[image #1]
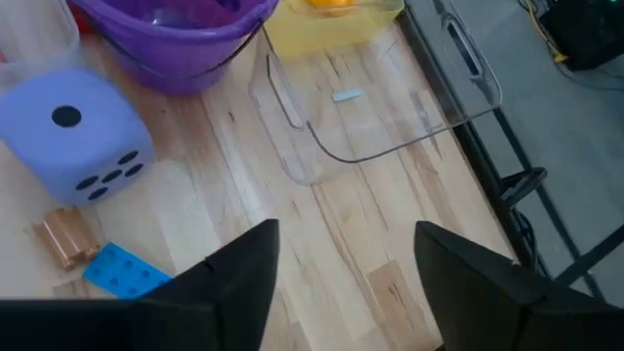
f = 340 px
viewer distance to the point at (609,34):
2.105 m
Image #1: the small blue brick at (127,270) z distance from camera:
0.281 m
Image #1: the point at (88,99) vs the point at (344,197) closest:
the point at (88,99)
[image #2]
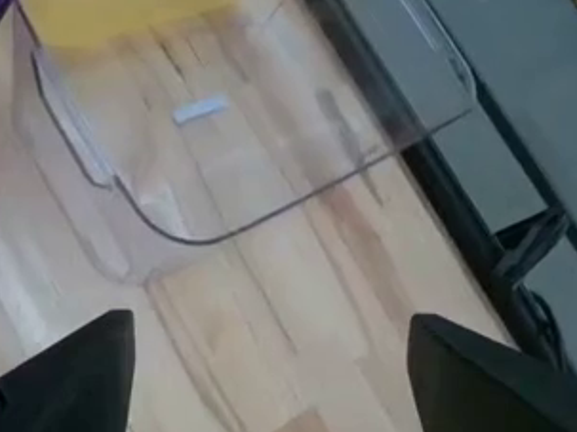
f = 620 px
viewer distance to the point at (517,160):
2.033 m
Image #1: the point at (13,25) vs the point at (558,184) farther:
the point at (558,184)
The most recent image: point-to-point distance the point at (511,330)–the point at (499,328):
0.009 m
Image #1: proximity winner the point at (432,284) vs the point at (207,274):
the point at (207,274)
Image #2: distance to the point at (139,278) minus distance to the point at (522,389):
0.285 m
